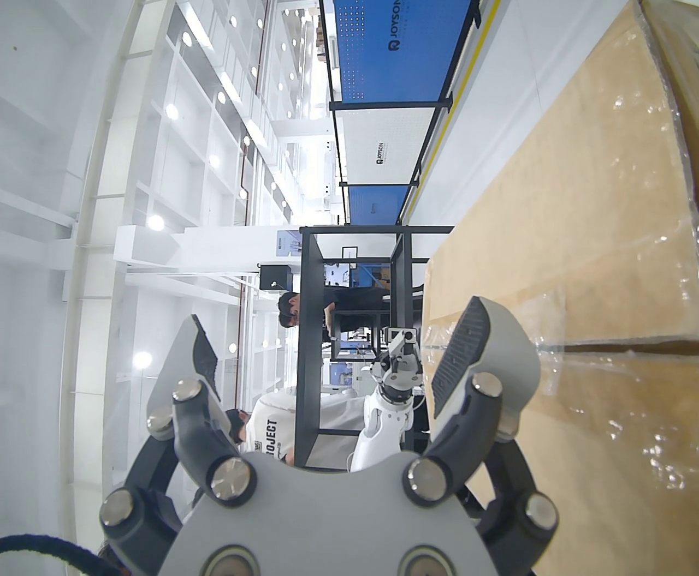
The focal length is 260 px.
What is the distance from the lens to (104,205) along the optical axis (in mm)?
3011

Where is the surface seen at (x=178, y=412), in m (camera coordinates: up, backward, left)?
(-0.034, -0.073, 0.045)

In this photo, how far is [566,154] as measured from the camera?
11.2 centimetres

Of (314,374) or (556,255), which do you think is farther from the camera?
(314,374)

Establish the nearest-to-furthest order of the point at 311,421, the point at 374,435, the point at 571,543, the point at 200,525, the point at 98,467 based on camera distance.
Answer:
1. the point at 200,525
2. the point at 571,543
3. the point at 374,435
4. the point at 311,421
5. the point at 98,467

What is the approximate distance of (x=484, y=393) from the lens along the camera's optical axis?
72 mm

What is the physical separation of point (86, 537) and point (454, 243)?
181.59 inches

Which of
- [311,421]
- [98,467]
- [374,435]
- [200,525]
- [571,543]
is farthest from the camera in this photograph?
[98,467]

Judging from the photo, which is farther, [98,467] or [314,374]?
[98,467]

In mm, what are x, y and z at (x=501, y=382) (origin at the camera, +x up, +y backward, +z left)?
(-27, -76, -47)

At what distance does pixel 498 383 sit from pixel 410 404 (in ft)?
1.594

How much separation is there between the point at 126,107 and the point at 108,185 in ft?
3.435

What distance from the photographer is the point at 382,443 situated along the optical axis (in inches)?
19.59

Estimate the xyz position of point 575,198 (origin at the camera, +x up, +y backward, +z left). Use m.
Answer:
(0.041, -0.107, -0.103)

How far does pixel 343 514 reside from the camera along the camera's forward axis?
0.170 feet

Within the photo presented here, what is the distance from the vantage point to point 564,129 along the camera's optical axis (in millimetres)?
112

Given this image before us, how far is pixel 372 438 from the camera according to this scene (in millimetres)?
504

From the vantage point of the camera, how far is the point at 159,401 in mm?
80

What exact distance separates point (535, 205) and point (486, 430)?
0.129 m

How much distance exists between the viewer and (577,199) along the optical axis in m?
0.106

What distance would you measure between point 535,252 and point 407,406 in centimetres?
44.4

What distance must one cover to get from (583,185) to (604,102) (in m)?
0.032

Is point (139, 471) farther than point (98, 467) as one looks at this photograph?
No
